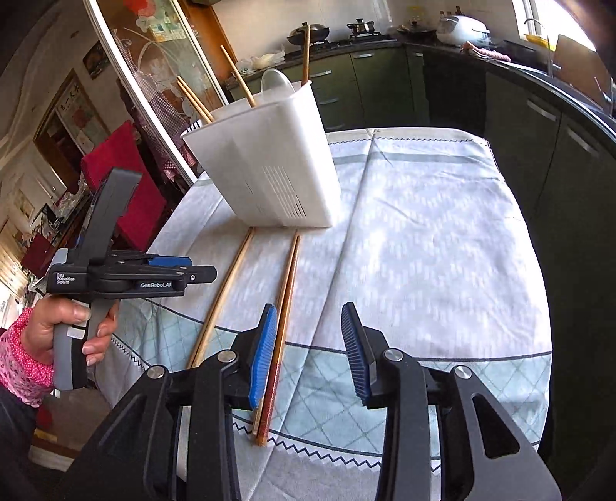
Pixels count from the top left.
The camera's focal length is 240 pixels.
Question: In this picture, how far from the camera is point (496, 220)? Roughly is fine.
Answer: about 20 cm

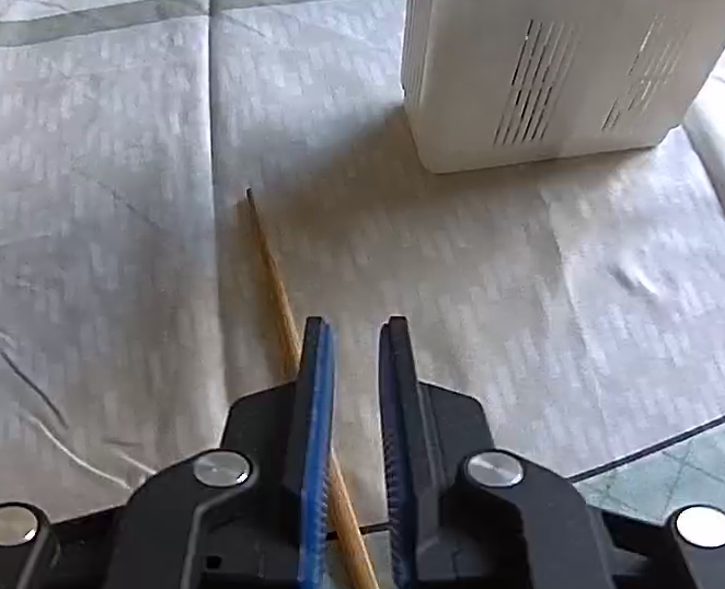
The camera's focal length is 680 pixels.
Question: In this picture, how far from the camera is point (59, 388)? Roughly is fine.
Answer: about 25 cm

